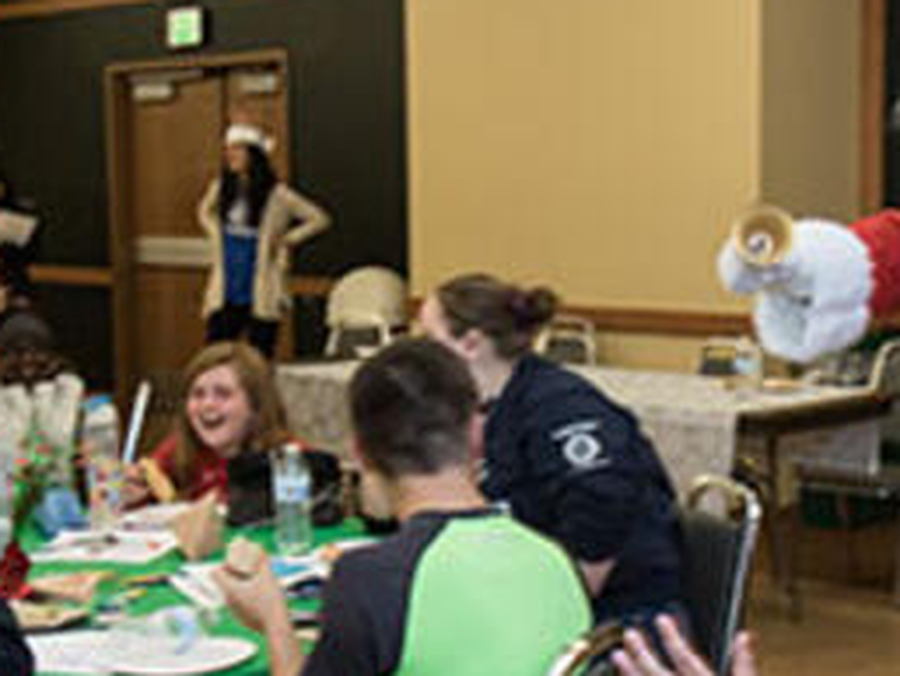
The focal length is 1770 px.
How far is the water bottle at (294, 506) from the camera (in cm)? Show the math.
Edge pixels: (288, 444), (295, 554)
True size: about 19.7 cm
Size in pixels = sqrt((295 - 288)^2 + (554 - 444)^2) = 110 px
Depth = focal length * true size / size in pixels = 1770 * 19.7 / 110 = 317.0 cm
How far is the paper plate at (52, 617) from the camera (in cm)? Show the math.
Edge pixels: (12, 613), (88, 613)
True size: about 11.2 cm
Size in pixels = 88 - 12 = 76 px
Depth = focal length * true size / size in pixels = 1770 * 11.2 / 76 = 260.8 cm
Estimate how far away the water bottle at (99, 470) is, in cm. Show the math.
Edge pixels: (98, 395), (107, 528)
True size: about 25.9 cm
Size in pixels = sqrt((107 - 98)^2 + (528 - 395)^2) = 133 px
Depth = focal length * true size / size in pixels = 1770 * 25.9 / 133 = 344.7 cm
